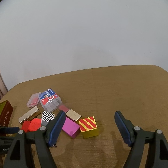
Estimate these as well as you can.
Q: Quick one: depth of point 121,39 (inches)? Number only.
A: 15.2
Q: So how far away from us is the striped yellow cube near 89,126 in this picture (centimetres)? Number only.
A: 14.2
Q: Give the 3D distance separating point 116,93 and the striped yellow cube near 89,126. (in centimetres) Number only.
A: 16.2
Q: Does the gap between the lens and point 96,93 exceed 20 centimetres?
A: Yes.
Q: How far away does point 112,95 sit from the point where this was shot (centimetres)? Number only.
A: 25.4
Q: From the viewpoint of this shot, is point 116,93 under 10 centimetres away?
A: No.
